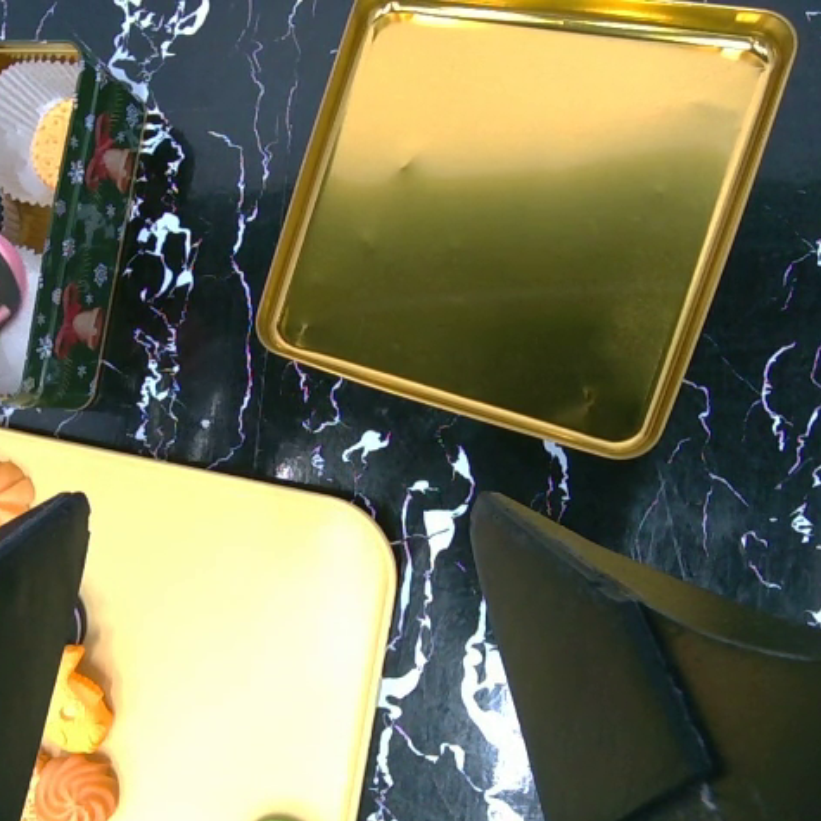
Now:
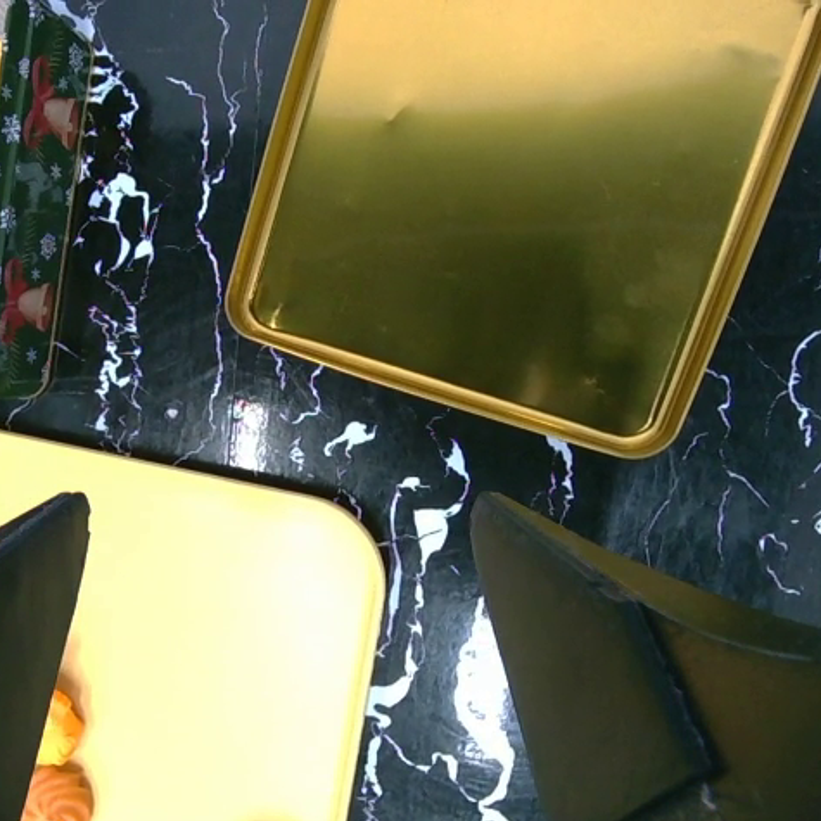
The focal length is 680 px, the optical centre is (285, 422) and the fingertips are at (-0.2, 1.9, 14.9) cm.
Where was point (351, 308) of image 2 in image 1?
[368, 328]
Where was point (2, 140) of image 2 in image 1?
[68, 182]
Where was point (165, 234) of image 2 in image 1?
[203, 265]
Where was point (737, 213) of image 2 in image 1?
[708, 242]
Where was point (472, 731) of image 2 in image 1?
[478, 722]
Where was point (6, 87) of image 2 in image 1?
[74, 137]
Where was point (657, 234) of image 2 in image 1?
[639, 262]
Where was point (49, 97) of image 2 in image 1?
[107, 148]
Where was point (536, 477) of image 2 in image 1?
[535, 480]
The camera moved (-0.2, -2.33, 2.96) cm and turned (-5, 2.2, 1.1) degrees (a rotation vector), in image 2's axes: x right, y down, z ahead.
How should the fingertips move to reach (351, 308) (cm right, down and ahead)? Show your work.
Match in image 1: (368, 328)
Lens distortion: small
Corrected for the turn = (368, 328) rotated by (5, -2.2, -1.1) degrees = (340, 266)
Parallax in y = 266 - 308 = -42 px
Pixels from centre = 266 - 422 = -156 px
Depth = (focal length * move down - pixels from centre * move ahead) / parallax = (680 * (-2.33) - (-156) * 2.96) / (-42) = (-1584.4 - (-461.76)) / (-42) = -1122.64 / (-42) = 26.7 cm
Right of the camera = (x - centre x) * depth / focal length = (351 - 285) * 26.7 / 680 = 2.6 cm
Down from the camera = (y - centre y) * depth / focal length = (308 - 422) * 26.7 / 680 = -4.5 cm
From the fingertips = (right, down, depth) - fingertips = (2.6, -4.5, 26.7) - (-0.2, 1.9, 14.9) = (2.8, -6.4, 11.8) cm
Would the fingertips close on that exact spot? no
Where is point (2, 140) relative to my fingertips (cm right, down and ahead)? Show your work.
Match in image 1: (68, 182)
Lens distortion: small
Corrected for the turn = (68, 182) rotated by (5, -2.2, -1.1) degrees = (25, 114)
Parallax in y = 114 - 140 = -26 px
Pixels from centre = 114 - 422 = -308 px
Depth = (focal length * move down - pixels from centre * move ahead) / parallax = (680 * (-2.33) - (-308) * 2.96) / (-26) = (-1584.4 - (-911.68)) / (-26) = -672.72 / (-26) = 25.9 cm
Right of the camera ≈ -10.9 cm
Down from the camera ≈ -10.9 cm
From the fingertips = (right, down, depth) - fingertips = (-10.9, -10.9, 25.9) - (-0.2, 1.9, 14.9) = (-10.7, -12.8, 11.0) cm
Would the fingertips close on that exact spot? no
